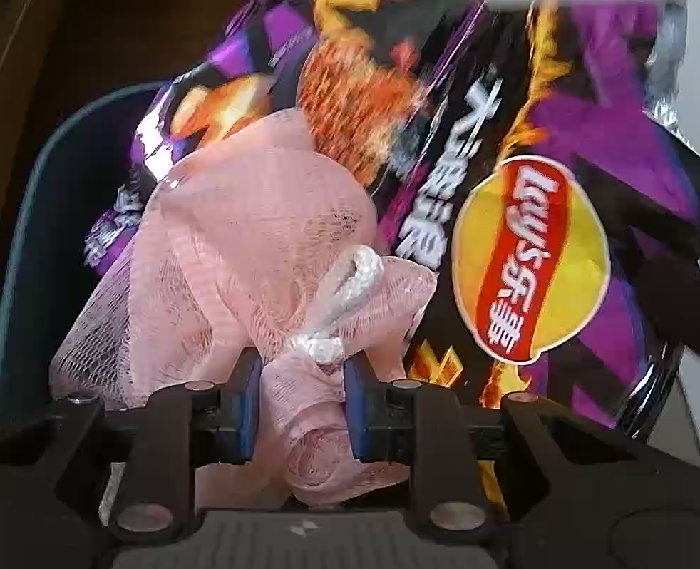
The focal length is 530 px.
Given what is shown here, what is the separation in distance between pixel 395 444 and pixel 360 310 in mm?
53

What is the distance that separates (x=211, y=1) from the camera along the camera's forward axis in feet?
2.92

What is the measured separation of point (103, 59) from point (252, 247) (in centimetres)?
76.7

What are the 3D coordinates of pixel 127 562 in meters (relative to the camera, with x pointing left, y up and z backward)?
(0.025, -0.033, -0.052)

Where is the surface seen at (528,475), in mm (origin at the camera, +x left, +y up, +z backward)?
(-29, -31, -80)

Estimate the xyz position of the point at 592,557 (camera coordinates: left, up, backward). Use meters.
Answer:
(-0.030, -0.034, -0.054)

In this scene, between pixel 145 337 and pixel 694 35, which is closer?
pixel 145 337

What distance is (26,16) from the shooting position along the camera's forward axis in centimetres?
43.8

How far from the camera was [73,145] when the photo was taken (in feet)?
0.57

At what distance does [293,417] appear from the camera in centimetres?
13.1

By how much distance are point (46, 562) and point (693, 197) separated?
0.16 metres

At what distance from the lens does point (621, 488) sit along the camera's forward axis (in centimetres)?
6.7

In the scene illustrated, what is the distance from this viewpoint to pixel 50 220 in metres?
0.17

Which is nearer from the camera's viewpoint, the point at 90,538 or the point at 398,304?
the point at 90,538

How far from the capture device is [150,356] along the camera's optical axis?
0.14 m

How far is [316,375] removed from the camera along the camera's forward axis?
0.452 ft

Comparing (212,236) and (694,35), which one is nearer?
(212,236)

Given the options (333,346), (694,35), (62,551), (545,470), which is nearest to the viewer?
(62,551)

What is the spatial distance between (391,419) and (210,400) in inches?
1.40

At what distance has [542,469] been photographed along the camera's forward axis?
0.248ft

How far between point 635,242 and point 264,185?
0.355ft

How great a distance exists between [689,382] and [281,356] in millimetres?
317

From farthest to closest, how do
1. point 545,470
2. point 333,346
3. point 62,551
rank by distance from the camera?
point 333,346
point 545,470
point 62,551
